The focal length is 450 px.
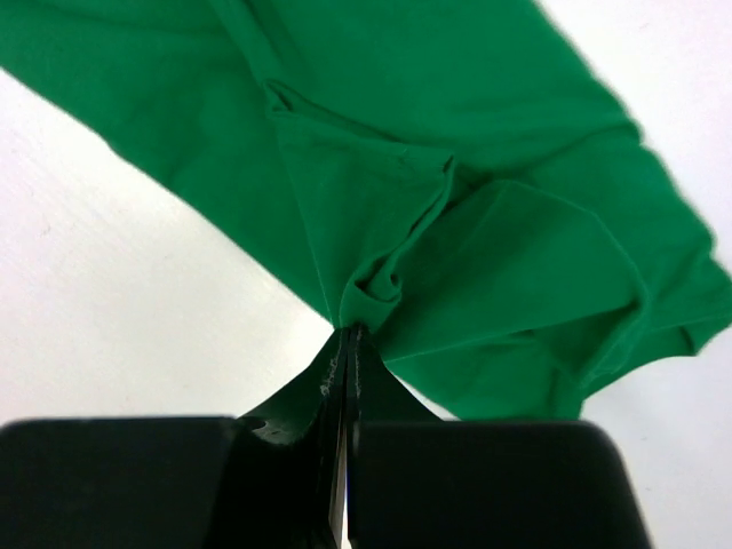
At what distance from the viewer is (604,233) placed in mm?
204

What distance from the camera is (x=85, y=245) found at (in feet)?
0.775

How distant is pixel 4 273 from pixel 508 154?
27.0 cm

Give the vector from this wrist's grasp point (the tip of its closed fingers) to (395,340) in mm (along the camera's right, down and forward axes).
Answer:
(17, 9, 56)

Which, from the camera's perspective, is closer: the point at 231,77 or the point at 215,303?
the point at 231,77

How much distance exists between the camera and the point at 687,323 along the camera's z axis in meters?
0.233

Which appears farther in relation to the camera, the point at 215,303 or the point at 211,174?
the point at 215,303

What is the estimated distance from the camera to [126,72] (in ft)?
0.661

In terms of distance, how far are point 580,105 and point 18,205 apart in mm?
279

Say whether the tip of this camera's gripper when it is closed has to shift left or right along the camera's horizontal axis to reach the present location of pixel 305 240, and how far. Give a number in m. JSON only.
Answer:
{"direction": "left", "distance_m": 0.026}

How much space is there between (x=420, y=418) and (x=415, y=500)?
4.7 cm

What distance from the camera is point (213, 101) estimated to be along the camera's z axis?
8.13 inches

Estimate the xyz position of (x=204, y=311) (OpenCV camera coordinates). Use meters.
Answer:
(-0.090, 0.019, 0.249)

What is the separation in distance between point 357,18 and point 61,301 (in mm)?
214

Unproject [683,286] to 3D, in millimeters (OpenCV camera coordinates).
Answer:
(160, 4, 228)

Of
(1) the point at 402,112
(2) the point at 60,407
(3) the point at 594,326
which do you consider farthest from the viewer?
(2) the point at 60,407

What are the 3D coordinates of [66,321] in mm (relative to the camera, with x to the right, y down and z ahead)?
(-170, 25, 253)

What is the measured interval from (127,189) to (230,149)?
0.194 feet

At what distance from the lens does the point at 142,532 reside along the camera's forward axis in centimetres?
2.9

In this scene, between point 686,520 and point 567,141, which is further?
point 686,520

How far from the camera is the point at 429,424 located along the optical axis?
3.4cm

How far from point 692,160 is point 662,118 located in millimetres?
27

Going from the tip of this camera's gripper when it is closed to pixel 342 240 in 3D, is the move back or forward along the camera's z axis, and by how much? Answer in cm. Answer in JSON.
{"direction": "forward", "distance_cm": 5.2}

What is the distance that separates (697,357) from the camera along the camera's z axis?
0.254m

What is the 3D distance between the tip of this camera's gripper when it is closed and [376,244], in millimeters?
61

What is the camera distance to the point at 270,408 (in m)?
0.083

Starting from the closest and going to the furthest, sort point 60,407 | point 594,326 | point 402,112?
point 402,112, point 594,326, point 60,407
